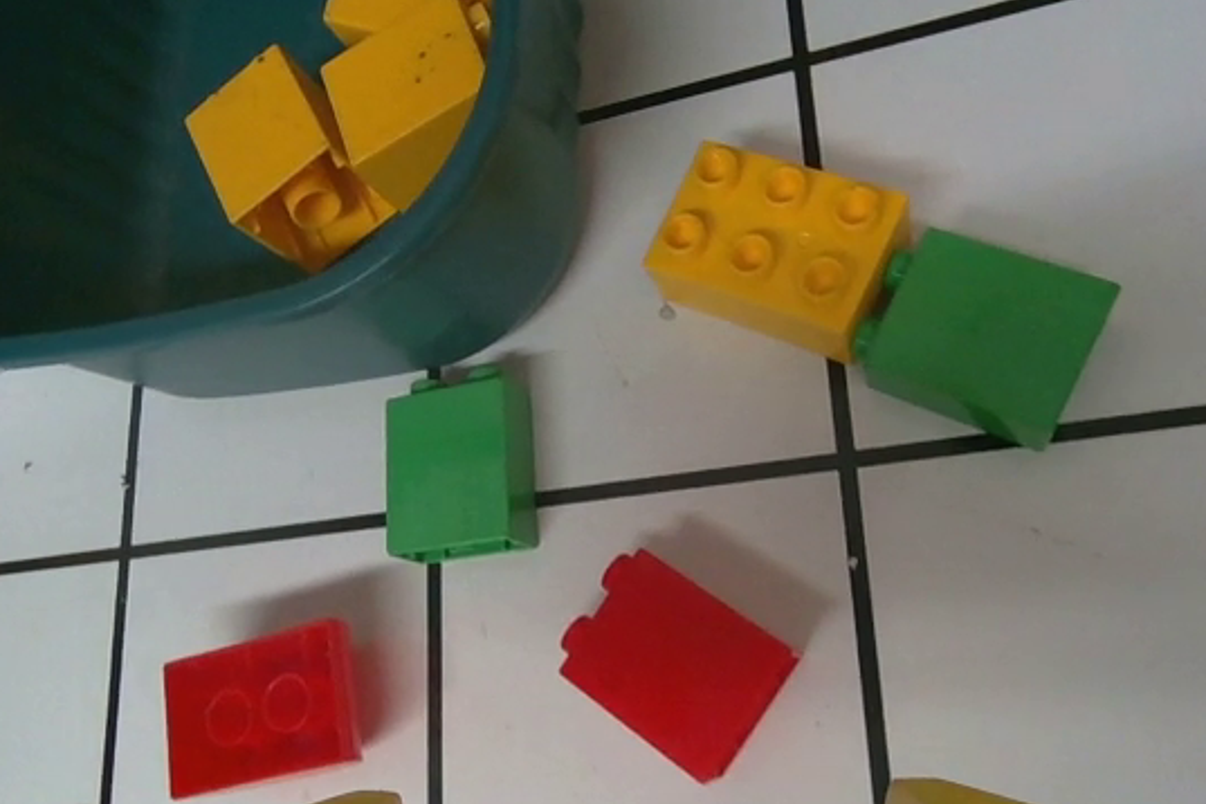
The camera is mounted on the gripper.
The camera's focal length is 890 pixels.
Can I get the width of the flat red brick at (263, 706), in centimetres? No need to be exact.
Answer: 3
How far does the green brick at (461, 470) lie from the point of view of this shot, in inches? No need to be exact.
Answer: 8
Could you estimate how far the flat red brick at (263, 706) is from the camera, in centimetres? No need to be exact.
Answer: 20
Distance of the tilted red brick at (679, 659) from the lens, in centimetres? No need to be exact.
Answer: 18
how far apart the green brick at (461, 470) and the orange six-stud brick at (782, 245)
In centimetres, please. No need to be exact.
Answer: 9
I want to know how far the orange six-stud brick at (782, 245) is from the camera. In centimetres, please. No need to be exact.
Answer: 18
